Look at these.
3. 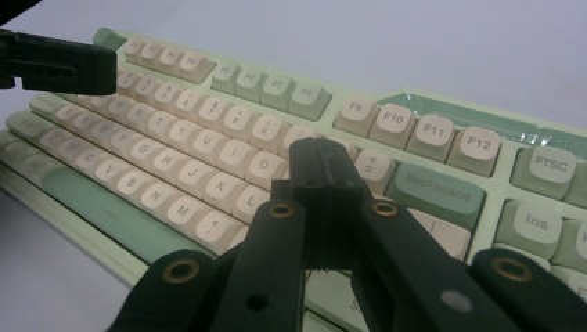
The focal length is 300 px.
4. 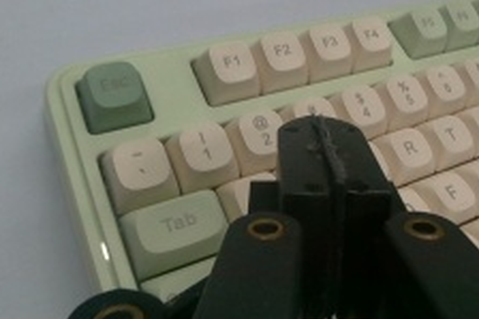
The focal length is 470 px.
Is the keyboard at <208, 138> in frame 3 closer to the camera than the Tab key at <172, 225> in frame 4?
no
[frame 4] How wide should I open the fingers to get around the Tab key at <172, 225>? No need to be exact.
~2 cm
